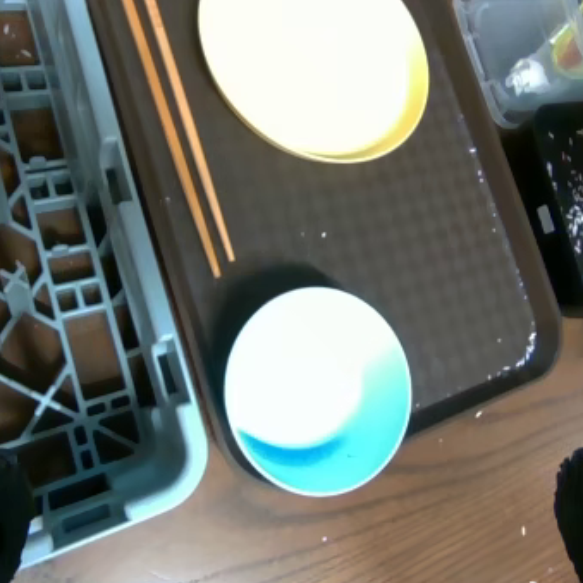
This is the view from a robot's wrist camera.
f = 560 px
Which way should I jog the tool to line it up with the bowl at pixel (x=319, y=379), left or right? Return JSON. Answer: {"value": "right"}
Lining up with the yellow plate at pixel (x=313, y=50) — what's the left/right and up/down move for the gripper? [cm] Return JSON. Positive means right and up. Answer: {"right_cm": 2.1, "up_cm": 4.4}
How far in front of the tool tip does the yellow plate at pixel (x=313, y=50) sit along the gripper's pointing direction, ignoring sideways offset? [cm] Return JSON. Answer: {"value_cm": 38.8}
Would a 40 centimetres advance of the TCP along its approach vector fall short of the bowl at pixel (x=319, y=379)? Return JSON. Answer: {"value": false}
